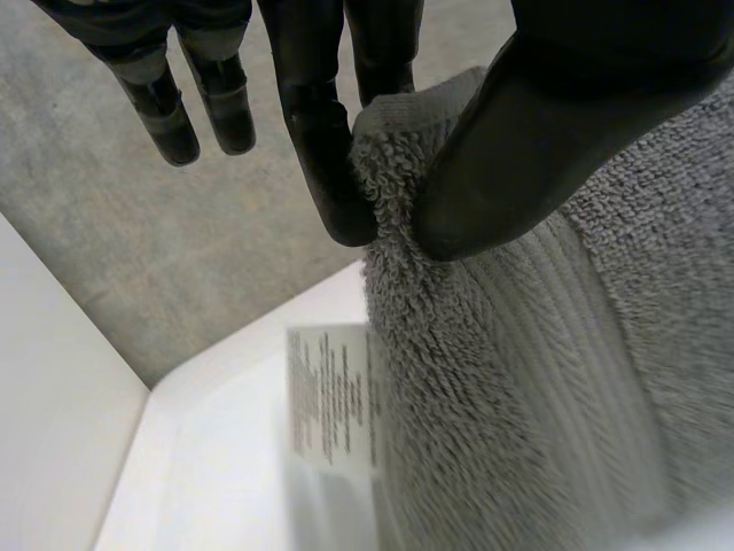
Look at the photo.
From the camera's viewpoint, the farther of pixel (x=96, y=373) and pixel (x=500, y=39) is pixel (x=500, y=39).
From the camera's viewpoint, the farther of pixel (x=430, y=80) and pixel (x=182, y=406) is pixel (x=430, y=80).
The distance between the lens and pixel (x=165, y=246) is 58cm.
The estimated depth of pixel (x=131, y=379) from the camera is 58cm.
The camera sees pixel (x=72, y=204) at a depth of 54cm.
